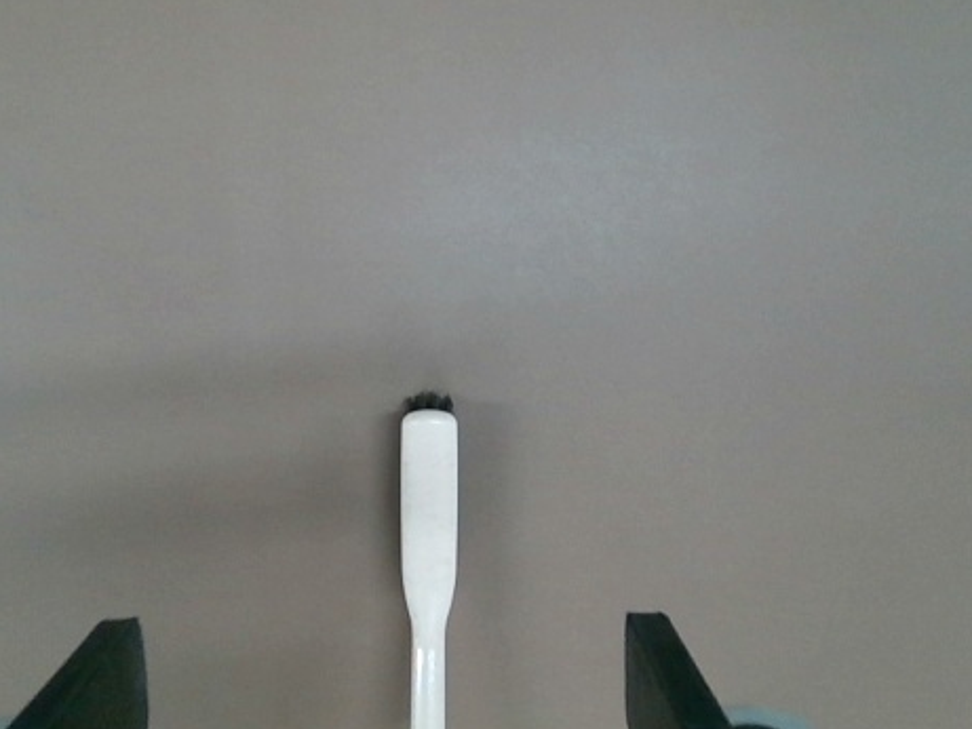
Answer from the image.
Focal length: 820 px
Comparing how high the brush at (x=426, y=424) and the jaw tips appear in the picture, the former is higher.
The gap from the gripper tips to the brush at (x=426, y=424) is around 16 inches.
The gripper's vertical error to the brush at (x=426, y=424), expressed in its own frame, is 2 inches down.
